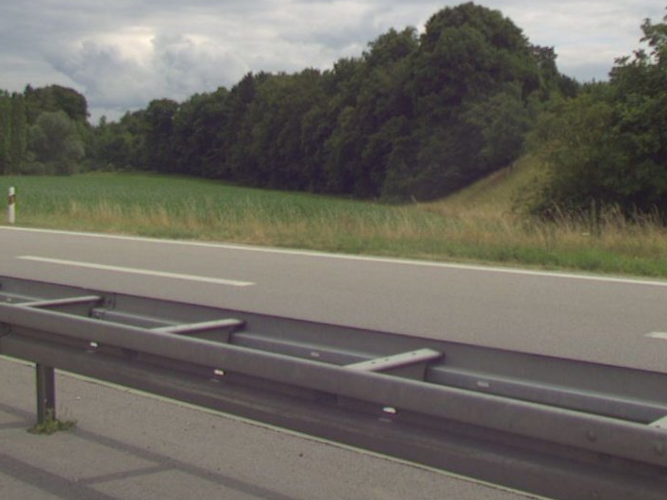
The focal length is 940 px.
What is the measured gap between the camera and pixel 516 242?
21693 mm

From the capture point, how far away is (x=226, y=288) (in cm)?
1300

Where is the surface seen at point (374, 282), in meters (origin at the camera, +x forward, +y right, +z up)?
(13.76, 0.59, -0.44)

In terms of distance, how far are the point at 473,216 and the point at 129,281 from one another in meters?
10.5

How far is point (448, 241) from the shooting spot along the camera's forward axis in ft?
68.5

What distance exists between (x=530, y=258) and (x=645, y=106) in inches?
618

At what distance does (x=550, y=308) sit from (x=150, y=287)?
557 centimetres

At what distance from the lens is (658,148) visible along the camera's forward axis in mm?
30562

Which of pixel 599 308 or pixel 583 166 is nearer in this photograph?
pixel 599 308

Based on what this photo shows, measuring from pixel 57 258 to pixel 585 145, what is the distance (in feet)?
69.9

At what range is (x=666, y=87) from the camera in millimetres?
31795

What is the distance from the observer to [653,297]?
11925 millimetres

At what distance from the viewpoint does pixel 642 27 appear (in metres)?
41.9

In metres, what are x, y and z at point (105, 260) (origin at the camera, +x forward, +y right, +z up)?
(17.04, -4.10, -0.16)

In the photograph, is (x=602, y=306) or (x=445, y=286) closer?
(x=602, y=306)

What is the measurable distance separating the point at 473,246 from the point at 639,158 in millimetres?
13985

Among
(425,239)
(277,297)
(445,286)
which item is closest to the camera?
(277,297)

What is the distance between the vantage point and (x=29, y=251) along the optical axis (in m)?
19.0

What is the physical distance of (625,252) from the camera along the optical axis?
1965 cm

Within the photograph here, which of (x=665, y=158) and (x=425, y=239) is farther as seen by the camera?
(x=665, y=158)

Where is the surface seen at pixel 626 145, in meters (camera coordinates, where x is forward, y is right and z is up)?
(31.39, 9.82, 3.42)

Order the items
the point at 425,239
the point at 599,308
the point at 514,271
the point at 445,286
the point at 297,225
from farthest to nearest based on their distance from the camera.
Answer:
the point at 297,225
the point at 425,239
the point at 514,271
the point at 445,286
the point at 599,308

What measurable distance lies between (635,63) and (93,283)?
2440 centimetres
